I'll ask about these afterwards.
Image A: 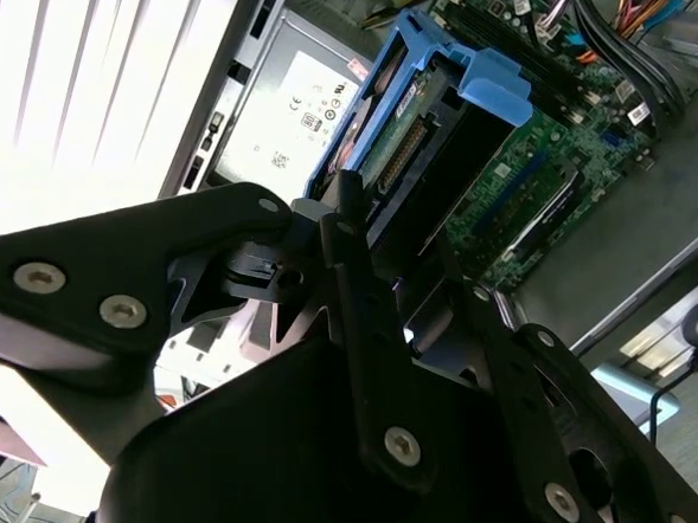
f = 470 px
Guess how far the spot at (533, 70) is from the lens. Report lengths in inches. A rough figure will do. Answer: About 16in.
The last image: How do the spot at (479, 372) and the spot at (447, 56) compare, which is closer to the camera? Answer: The spot at (479, 372).
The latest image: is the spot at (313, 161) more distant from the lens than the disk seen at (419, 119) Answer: Yes.
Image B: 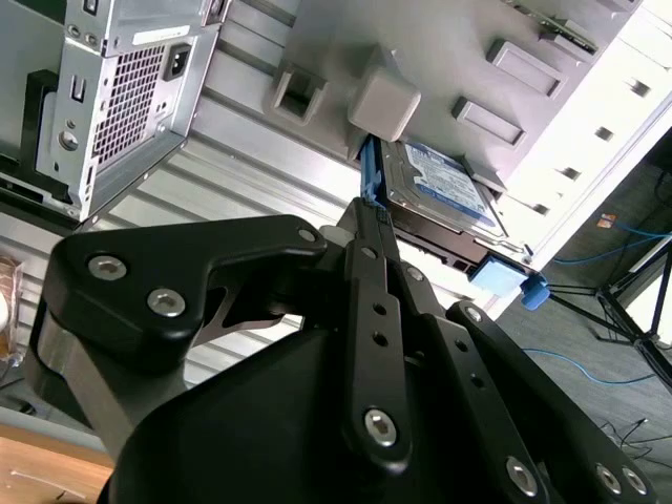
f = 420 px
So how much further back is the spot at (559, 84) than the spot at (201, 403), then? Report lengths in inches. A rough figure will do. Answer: About 10in.
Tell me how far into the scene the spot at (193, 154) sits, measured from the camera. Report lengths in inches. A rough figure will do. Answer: About 15in.
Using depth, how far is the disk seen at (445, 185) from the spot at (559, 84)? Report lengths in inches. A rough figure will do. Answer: About 5in.
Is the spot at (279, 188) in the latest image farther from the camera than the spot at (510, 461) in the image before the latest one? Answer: Yes.
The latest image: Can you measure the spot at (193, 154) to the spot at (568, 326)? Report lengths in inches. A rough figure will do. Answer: About 61in.
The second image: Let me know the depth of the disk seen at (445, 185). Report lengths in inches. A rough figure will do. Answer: About 11in.
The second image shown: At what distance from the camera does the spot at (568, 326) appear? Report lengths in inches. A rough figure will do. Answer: About 59in.
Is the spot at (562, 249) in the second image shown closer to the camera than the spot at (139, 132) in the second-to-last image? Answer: No.
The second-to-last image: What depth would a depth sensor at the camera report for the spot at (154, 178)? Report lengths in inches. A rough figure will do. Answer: About 20in.
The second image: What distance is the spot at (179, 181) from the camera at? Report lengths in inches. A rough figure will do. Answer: About 15in.
